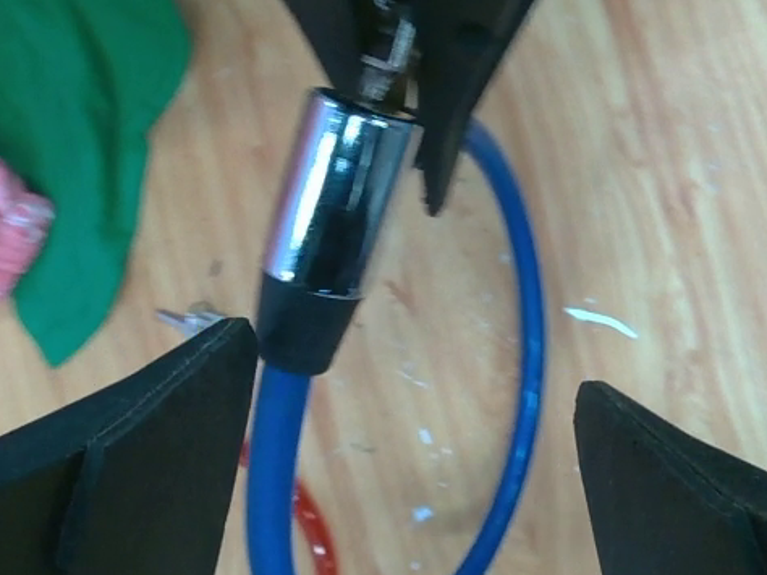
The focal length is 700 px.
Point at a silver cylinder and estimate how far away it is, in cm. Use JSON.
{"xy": [355, 144], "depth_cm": 13.7}
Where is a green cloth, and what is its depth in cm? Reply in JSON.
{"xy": [60, 31], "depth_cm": 38.5}
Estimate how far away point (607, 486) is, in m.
0.126
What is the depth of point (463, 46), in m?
0.138
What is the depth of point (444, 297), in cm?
35.7
